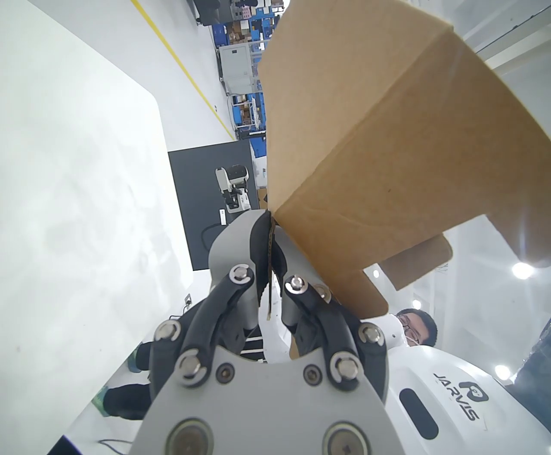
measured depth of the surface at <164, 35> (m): 2.15
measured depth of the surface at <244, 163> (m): 1.19
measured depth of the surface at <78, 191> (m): 0.32
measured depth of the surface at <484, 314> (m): 3.45
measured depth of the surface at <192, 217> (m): 1.22
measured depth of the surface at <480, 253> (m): 3.45
